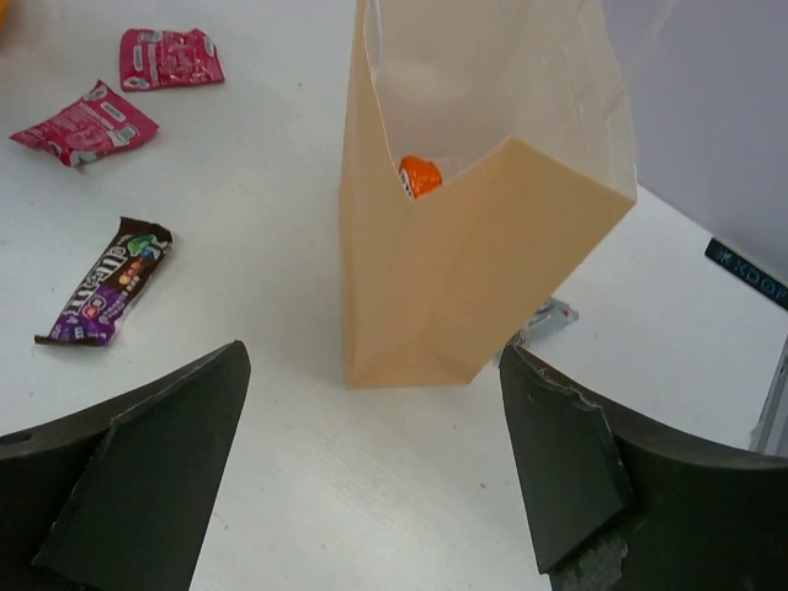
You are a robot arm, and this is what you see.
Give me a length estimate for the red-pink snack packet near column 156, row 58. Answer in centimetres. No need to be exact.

10

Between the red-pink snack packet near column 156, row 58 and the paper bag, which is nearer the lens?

paper bag

